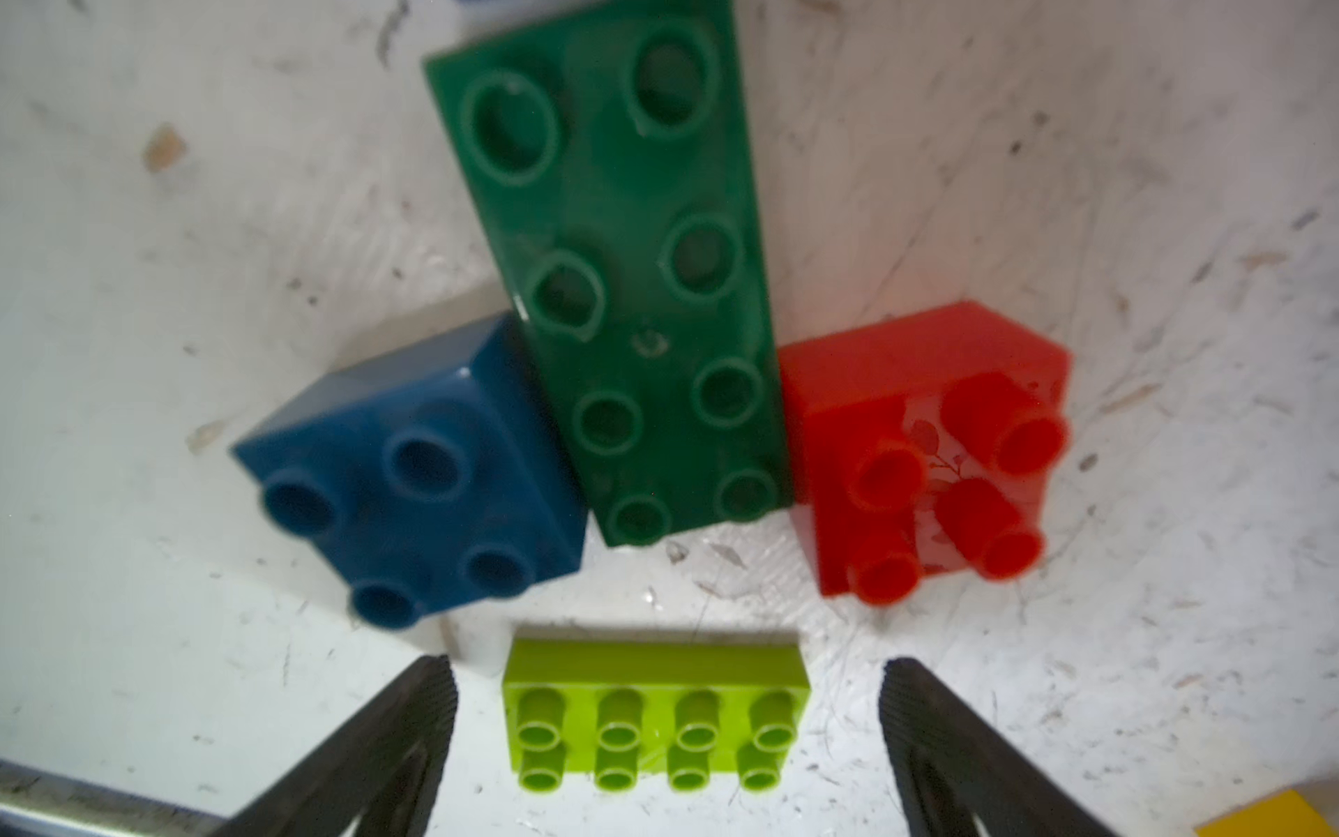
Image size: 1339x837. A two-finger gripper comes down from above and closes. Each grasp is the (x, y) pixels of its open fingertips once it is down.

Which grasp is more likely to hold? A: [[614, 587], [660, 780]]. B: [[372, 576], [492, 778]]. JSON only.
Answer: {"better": "A", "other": "misses"}

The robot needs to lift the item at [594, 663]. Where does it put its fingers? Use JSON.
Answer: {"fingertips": [[494, 756], [851, 641]]}

